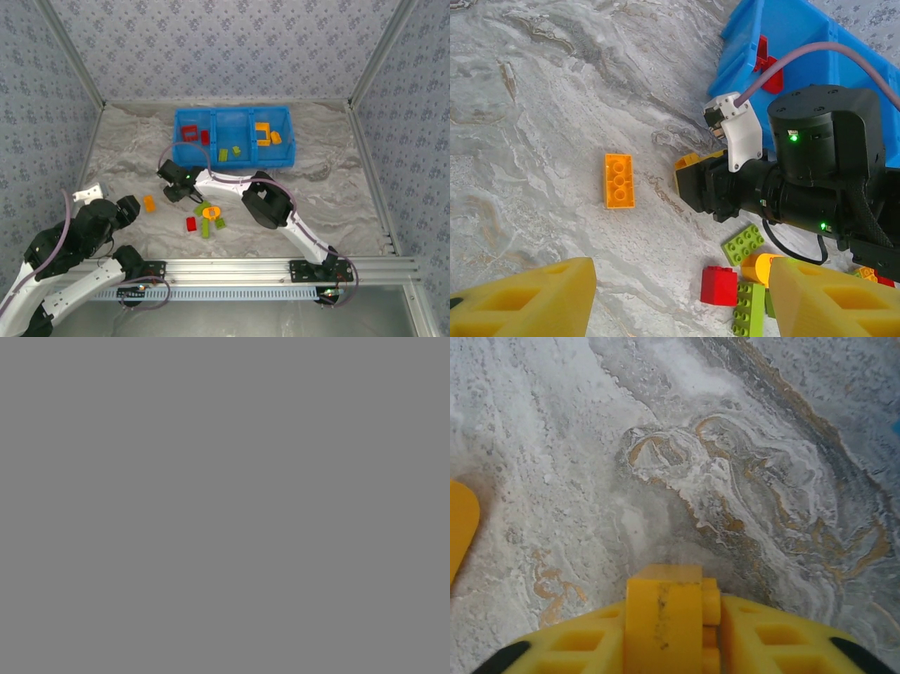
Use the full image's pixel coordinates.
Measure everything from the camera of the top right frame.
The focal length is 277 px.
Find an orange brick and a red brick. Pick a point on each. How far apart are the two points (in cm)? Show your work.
Orange brick: at (619, 181), depth ≈ 31.8 cm
Red brick: at (719, 287), depth ≈ 32.1 cm
Gap in the image plane ≈ 16.9 cm
Depth gap = 32.1 − 31.8 = 0.3 cm
Distance = √(gap in the image plane² + depth gap²) = √(16.9² + 0.3²) = 16.9 cm
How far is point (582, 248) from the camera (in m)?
0.299
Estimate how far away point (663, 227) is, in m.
0.346
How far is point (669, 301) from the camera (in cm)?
32.2
